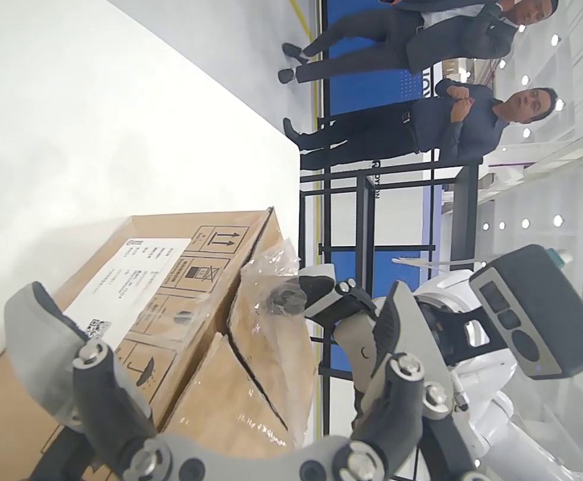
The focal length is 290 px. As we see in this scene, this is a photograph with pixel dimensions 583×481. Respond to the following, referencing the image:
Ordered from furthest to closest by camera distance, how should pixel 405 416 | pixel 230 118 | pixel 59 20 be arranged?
pixel 230 118 > pixel 59 20 > pixel 405 416

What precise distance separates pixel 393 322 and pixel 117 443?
9.5cm

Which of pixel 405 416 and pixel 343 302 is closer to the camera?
pixel 405 416

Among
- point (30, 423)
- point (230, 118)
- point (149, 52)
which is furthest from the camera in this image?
point (230, 118)

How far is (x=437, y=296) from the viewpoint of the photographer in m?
0.263

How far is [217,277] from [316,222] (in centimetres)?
303.3

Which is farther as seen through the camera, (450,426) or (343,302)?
(343,302)

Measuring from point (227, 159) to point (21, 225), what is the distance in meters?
0.327

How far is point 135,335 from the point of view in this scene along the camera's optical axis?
0.163 metres

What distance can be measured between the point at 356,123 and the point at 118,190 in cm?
210.6

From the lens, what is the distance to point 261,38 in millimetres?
2074

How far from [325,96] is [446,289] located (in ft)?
11.357

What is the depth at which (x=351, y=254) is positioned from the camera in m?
3.215

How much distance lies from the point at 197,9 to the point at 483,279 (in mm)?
1797

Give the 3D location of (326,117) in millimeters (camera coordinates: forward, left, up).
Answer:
(3304, -373, 1330)

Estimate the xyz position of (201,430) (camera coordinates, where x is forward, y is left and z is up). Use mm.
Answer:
(138, 48, -103)

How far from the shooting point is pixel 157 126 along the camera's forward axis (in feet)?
1.088

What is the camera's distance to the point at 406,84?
303.4cm

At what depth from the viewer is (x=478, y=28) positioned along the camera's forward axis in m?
1.714

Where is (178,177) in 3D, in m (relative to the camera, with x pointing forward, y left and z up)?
(0.363, 0.147, 0.082)

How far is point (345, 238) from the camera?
3271 millimetres

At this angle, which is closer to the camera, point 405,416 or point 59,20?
point 405,416

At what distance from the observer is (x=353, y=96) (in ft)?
10.582
